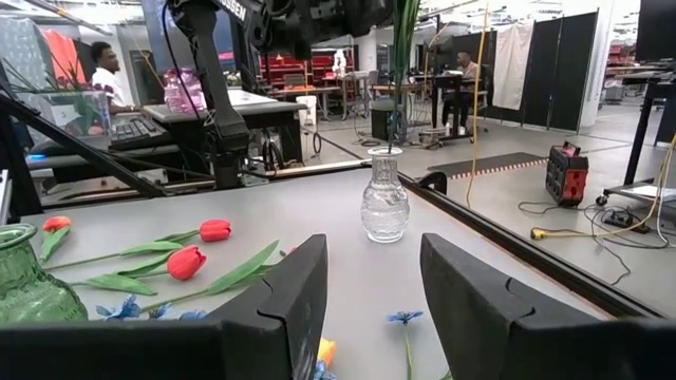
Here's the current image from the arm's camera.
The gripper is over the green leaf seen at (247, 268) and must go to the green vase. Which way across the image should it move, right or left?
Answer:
Left
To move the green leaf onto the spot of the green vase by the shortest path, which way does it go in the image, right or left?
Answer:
Left
